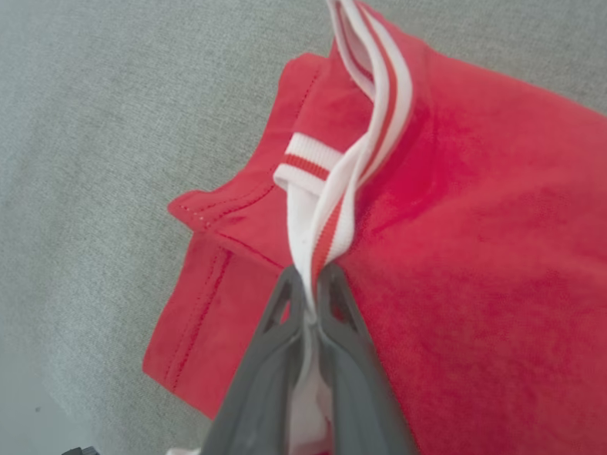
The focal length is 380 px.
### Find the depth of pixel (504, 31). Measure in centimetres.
Estimated at 15.0 cm.

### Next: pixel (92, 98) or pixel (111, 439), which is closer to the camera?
Pixel (111, 439) is the nearer one.

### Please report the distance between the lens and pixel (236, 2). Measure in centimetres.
It's roughly 22.2 cm from the lens.

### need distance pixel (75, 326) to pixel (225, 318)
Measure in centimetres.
About 10.2 cm.

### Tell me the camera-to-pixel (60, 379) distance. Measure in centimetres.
Its depth is about 19.5 cm.

